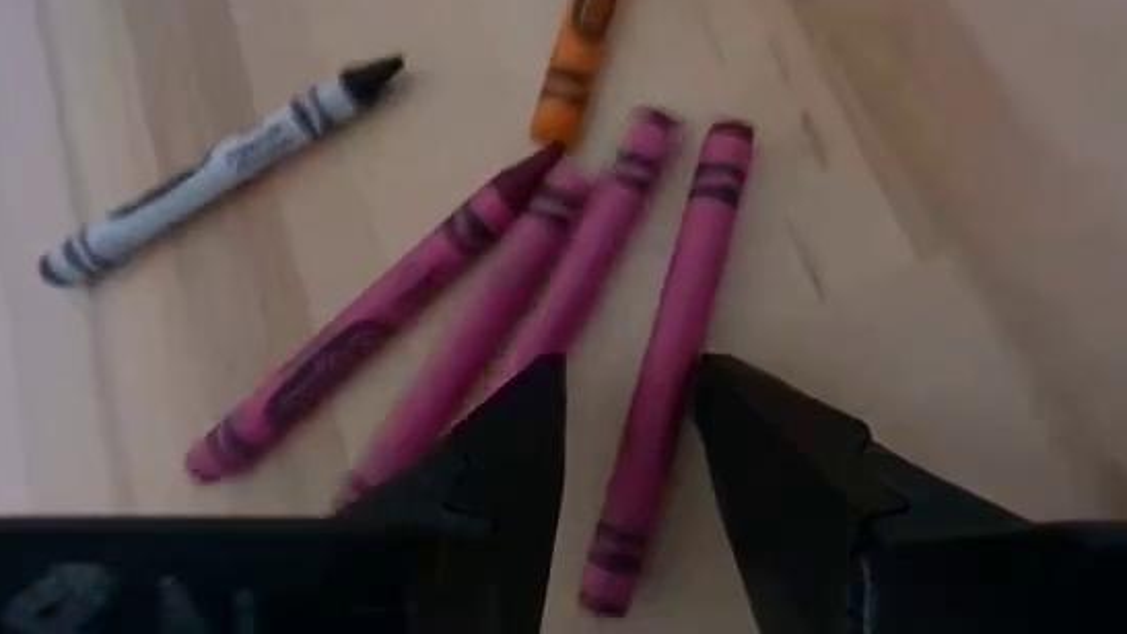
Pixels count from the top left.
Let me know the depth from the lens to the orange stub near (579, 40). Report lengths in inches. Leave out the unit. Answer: 4.8
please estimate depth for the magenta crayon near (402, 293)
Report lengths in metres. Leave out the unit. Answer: 0.123
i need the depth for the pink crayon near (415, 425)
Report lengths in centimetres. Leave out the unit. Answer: 11.7
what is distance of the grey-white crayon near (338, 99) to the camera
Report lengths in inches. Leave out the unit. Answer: 5.3
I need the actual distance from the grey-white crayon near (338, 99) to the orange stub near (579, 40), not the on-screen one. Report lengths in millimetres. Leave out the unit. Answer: 51
